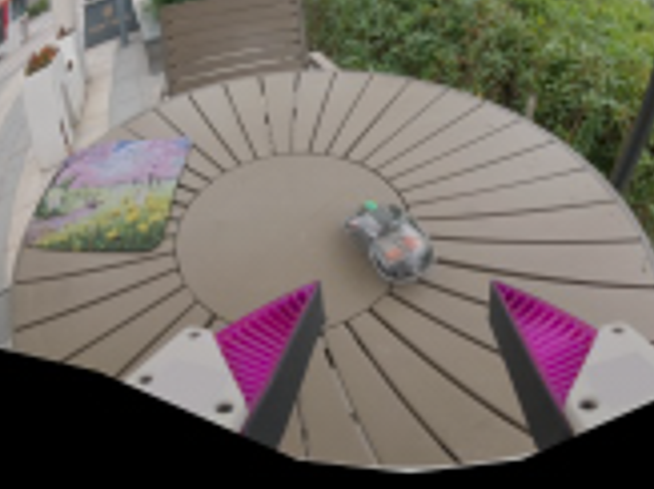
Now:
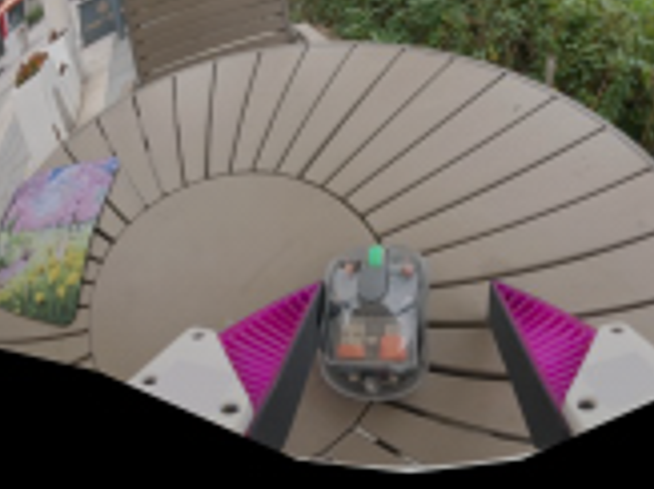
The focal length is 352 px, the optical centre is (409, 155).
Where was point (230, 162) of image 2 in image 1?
[290, 146]
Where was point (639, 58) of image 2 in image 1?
[611, 97]
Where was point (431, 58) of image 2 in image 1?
[430, 87]
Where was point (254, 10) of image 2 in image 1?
[276, 36]
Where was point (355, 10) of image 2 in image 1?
[354, 42]
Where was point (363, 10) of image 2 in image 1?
[361, 43]
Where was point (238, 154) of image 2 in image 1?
[296, 141]
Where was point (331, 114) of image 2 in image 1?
[361, 121]
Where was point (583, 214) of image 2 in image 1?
[531, 189]
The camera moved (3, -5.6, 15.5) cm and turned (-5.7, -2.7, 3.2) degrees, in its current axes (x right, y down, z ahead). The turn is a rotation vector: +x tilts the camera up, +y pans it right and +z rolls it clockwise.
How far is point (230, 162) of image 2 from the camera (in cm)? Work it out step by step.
In image 1: (290, 146)
Lens distortion: too large to triangulate
Estimated depth ≈ 30.2 cm
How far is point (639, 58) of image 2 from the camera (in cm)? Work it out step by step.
In image 1: (611, 97)
Lens distortion: too large to triangulate
Estimated depth ≈ 114.7 cm
